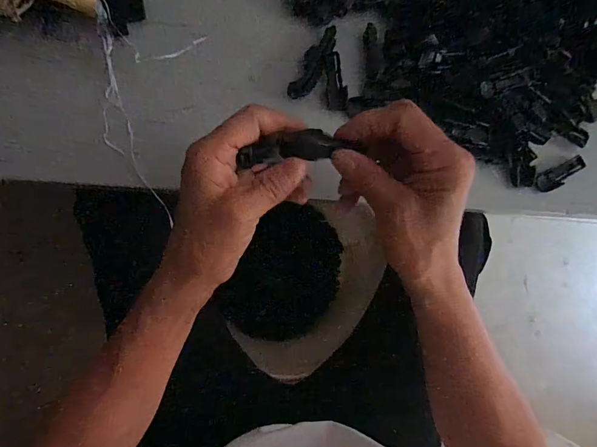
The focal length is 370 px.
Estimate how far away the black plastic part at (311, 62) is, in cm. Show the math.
Edges: (333, 25), (294, 99)
Physical span ≈ 7.3 cm
Span in pixels = √((333 − 294)² + (99 − 25)²) = 84 px
Distance = focal length × physical span ÷ span in pixels = 370 × 7.3 ÷ 84 = 32.2 cm
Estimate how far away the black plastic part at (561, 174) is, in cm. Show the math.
Edges: (534, 187), (585, 163)
Physical span ≈ 5.1 cm
Span in pixels = √((585 − 534)² + (187 − 163)²) = 56 px
Distance = focal length × physical span ÷ span in pixels = 370 × 5.1 ÷ 56 = 33.7 cm
